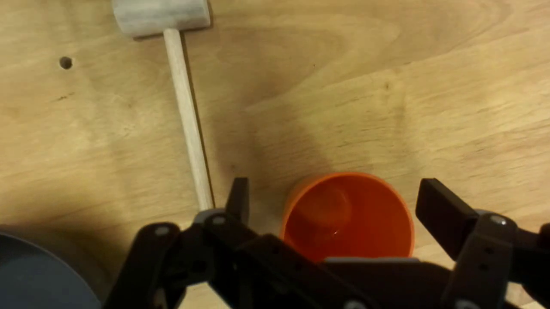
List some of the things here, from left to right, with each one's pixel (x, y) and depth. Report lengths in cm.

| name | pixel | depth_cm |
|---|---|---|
| dark gray bowl | [42, 270] | 24.2 |
| wooden mallet | [135, 18] | 21.8 |
| orange cup | [344, 214] | 25.6 |

